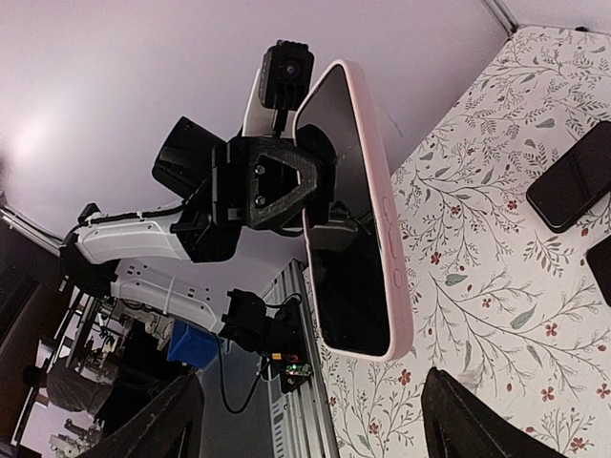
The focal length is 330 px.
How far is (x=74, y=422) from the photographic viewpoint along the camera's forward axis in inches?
77.69

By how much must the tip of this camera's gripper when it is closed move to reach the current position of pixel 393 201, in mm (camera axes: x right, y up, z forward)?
(35, 63, 42)

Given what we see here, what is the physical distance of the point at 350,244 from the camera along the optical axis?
5.94 inches

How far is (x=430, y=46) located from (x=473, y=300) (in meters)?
0.492

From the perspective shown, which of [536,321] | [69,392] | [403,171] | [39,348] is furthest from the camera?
[39,348]

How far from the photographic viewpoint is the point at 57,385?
2089mm

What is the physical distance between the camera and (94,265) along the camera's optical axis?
403 millimetres

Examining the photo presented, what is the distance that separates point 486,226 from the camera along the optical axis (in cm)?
37.1

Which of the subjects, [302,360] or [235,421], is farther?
[235,421]

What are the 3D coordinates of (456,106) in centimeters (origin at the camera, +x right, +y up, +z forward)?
(27.6, 22.4, 53.1)

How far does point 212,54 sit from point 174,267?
473mm

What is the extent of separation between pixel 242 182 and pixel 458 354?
0.945ft

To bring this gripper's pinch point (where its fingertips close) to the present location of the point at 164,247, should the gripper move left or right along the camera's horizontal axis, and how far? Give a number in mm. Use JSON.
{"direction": "left", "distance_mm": 171}

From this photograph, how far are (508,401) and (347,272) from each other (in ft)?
0.792

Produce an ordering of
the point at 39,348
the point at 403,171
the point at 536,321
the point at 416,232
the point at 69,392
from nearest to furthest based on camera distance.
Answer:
the point at 536,321
the point at 416,232
the point at 403,171
the point at 69,392
the point at 39,348

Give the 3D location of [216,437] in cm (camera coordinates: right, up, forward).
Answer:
(-20.9, -48.2, 62.3)

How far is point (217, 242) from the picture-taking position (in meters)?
0.342

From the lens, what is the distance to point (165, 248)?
36.3cm

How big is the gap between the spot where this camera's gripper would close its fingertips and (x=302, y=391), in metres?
0.453

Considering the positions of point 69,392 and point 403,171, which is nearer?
point 403,171

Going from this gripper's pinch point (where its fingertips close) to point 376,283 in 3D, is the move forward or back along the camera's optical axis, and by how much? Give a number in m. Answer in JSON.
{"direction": "forward", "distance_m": 0.038}

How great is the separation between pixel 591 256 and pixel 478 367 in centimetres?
16.2

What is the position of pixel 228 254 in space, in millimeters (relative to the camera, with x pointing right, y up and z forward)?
(-87, -30, 353)

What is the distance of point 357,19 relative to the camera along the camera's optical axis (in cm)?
50.9

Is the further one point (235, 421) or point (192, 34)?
point (235, 421)

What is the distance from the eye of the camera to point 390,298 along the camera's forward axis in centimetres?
12.5

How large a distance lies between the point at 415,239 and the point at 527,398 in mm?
284
